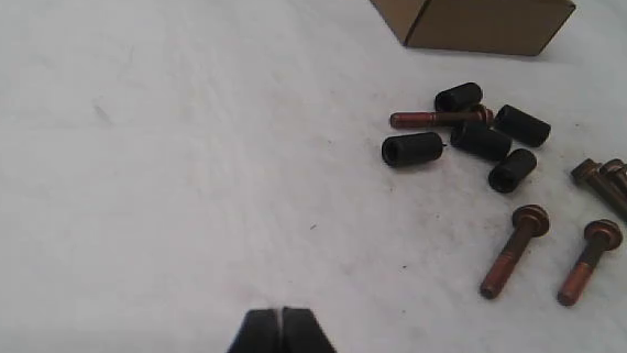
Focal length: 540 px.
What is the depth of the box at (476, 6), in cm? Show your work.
Real size ≈ 15.8 cm
Endpoints: (375, 6), (574, 6)
Apparent size = 574 − 375 = 199 px
Distance from the camera = focal length × real size / apparent size = 540 × 15.8 / 199 = 42.9 cm
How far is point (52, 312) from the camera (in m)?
0.200
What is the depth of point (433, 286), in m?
0.264
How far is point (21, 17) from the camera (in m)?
0.311
